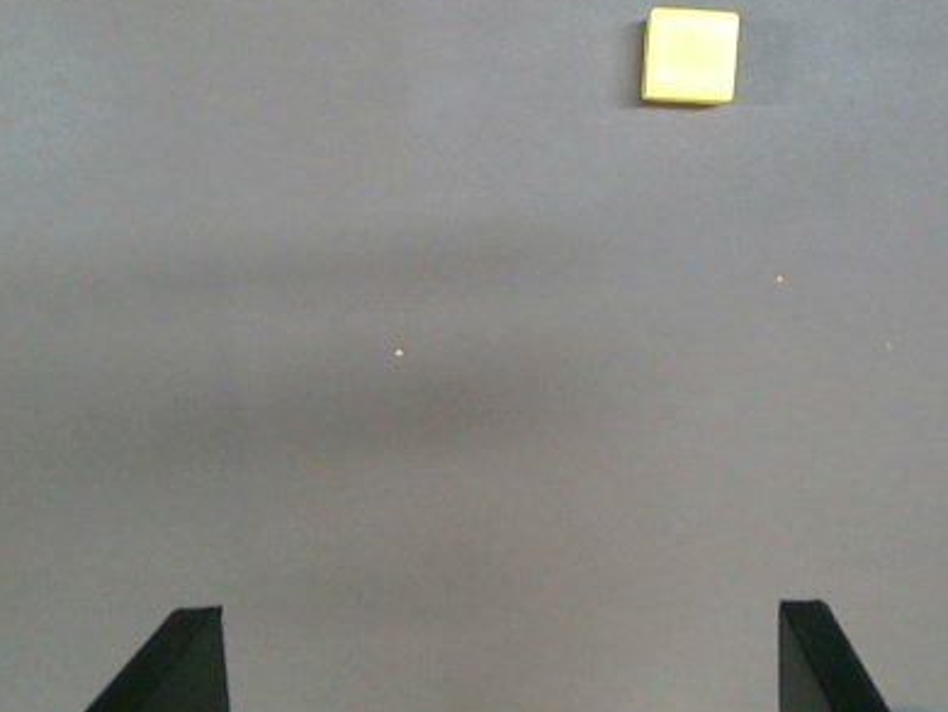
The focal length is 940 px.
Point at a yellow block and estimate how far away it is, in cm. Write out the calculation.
Position in the image: (691, 44)
Opposite edges: (644, 53), (736, 59)
Apparent size = √((736 - 644)² + (59 - 53)²) = 92 px
Actual size ≈ 5.2 cm
Distance = focal length · actual size / apparent size = 940 · 5.2 / 92 = 53.1 cm
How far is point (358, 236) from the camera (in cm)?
59.7
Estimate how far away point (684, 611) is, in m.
0.629
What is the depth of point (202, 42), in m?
0.581
